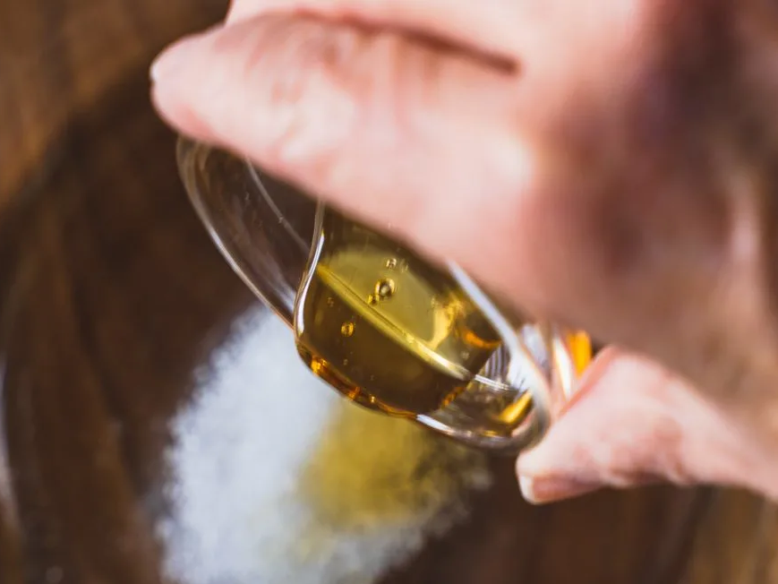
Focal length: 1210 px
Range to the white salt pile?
0.21 m
